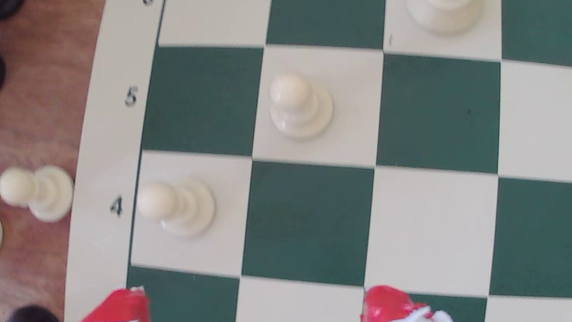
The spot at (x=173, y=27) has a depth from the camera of 8 in.
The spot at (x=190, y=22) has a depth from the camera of 8 in.
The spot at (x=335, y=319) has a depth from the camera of 7 in.
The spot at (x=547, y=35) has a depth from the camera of 7 in.
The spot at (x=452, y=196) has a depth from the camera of 7 in.
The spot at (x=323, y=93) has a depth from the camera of 8 in.
